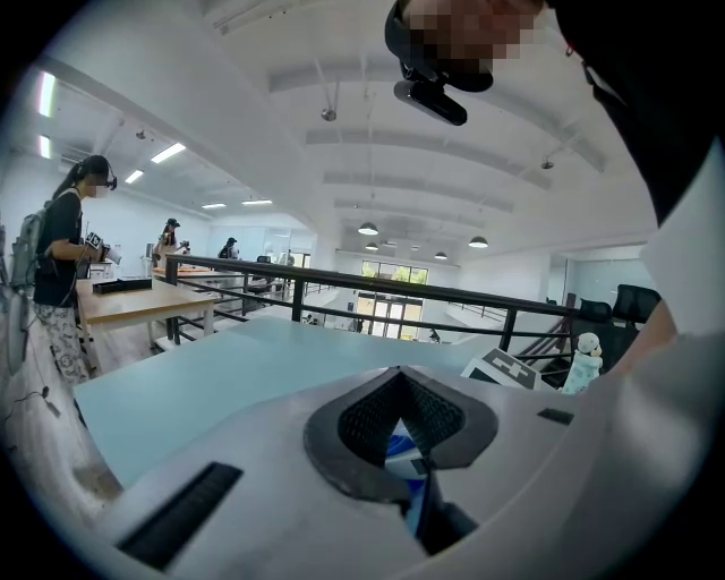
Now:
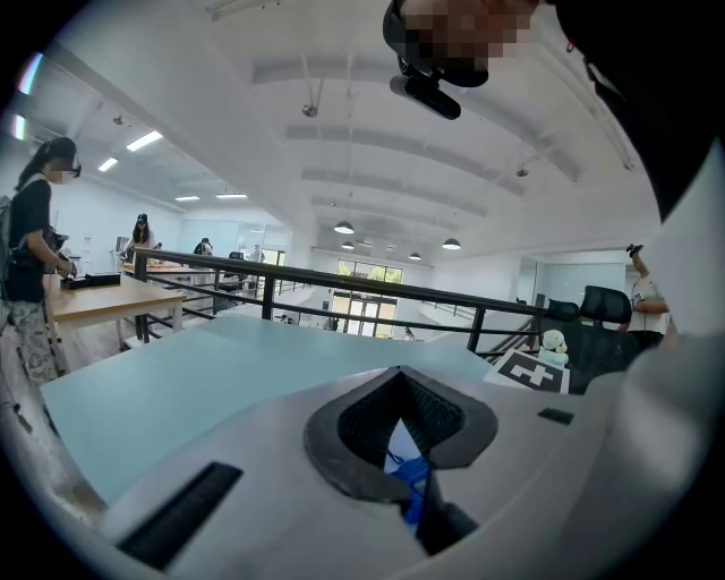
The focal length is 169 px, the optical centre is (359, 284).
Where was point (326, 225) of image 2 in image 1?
[350, 227]
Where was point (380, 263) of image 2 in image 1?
[404, 263]
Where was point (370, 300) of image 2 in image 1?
[395, 301]
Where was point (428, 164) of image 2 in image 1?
[450, 161]
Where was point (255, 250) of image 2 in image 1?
[282, 254]
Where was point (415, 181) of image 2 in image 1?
[437, 179]
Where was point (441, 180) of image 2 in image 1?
[464, 176]
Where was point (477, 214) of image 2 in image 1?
[503, 210]
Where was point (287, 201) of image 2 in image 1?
[310, 205]
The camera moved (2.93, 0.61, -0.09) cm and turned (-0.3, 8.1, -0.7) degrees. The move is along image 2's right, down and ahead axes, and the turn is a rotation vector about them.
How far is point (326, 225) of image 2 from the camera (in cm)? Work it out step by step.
Same point in image 1: (350, 227)
Lens distortion: small
Corrected for the turn = (350, 227) rotated by (0.3, -8.1, 0.7) degrees = (326, 225)
Parallax in x = 326 − 326 = 0 px, too small to triangulate
Depth ≈ 632.7 cm
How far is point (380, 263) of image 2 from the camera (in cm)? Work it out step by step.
Same point in image 1: (404, 263)
Lens distortion: small
Corrected for the turn = (404, 263) rotated by (0.3, -8.1, 0.7) degrees = (379, 263)
Parallax in x = 379 − 380 = -1 px, too small to triangulate
Depth ≈ 659.0 cm
